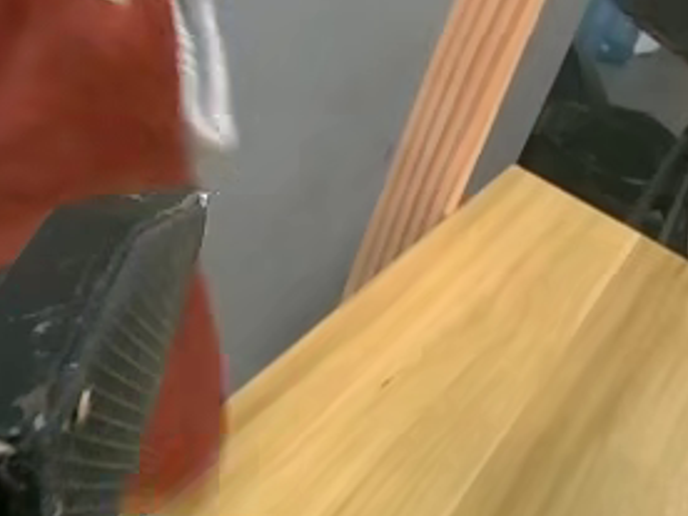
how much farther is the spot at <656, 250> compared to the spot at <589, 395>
Approximately 101 mm.

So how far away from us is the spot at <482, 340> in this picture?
Approximately 480 mm.

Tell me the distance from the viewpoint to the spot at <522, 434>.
Approximately 427 mm.

